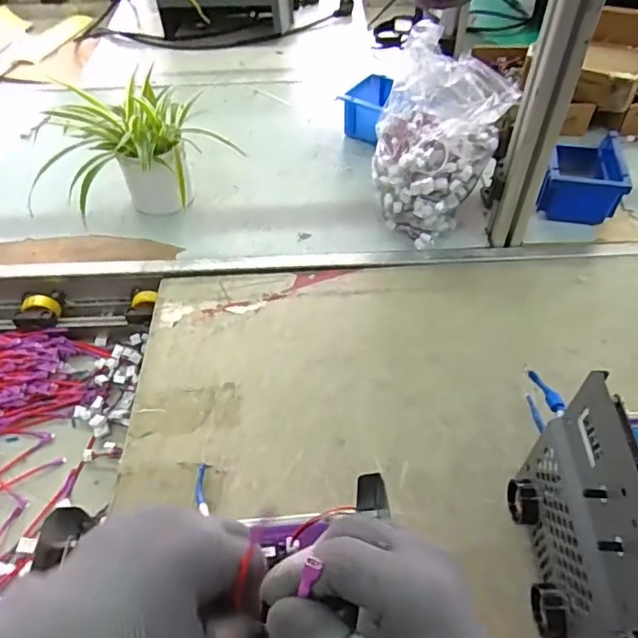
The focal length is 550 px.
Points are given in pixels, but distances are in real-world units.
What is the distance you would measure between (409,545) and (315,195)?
634 millimetres

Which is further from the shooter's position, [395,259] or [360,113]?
[360,113]

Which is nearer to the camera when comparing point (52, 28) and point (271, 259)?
point (271, 259)

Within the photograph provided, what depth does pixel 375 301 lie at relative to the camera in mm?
683

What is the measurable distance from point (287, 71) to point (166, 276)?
1.908 feet

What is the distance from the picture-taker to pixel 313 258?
73.3 cm

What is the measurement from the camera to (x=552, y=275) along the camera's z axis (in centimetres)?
69.0

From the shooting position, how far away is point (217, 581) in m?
0.27

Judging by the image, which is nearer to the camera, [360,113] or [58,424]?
[58,424]

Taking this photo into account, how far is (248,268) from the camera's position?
730 mm

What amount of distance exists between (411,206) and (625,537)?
45.7 cm

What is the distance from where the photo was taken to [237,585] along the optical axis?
0.933 feet

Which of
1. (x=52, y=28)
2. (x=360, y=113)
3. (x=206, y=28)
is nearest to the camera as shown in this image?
(x=360, y=113)

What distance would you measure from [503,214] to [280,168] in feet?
1.17

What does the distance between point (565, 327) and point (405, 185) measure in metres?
0.26

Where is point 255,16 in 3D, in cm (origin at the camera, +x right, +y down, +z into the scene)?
(-13.8, -66.0, 119.1)

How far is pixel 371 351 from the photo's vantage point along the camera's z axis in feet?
2.10

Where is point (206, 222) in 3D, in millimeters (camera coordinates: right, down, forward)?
(-163, -139, 789)

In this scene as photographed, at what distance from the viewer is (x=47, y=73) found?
1277 mm

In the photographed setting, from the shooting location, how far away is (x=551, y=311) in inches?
25.63

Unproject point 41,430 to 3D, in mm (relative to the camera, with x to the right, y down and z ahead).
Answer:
(-339, 136, 667)

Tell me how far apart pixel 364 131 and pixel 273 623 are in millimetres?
783

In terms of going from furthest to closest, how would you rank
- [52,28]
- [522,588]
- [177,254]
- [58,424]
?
[52,28], [177,254], [58,424], [522,588]
